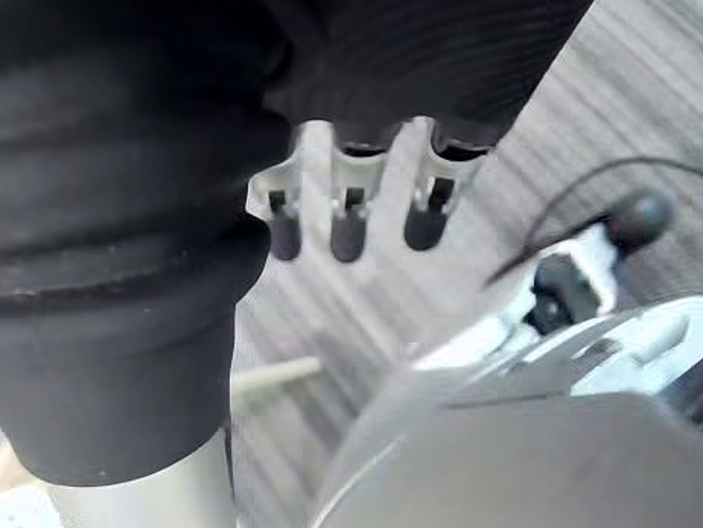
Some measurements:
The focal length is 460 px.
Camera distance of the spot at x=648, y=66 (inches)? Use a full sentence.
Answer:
The distance between the lens and the spot at x=648, y=66 is 22.5 inches.
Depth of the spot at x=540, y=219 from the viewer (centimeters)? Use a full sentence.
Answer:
The spot at x=540, y=219 is at a depth of 59.6 centimeters.
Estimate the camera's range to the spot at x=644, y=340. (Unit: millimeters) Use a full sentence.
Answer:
The spot at x=644, y=340 has a depth from the camera of 143 millimeters.
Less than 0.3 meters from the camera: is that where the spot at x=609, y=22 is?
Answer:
No
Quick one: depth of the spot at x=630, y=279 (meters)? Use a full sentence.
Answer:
The estimated depth of the spot at x=630, y=279 from the camera is 0.557 meters.
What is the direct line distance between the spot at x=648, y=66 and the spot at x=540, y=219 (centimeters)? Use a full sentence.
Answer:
The estimated distance from the spot at x=540, y=219 to the spot at x=648, y=66 is 20.5 centimeters.
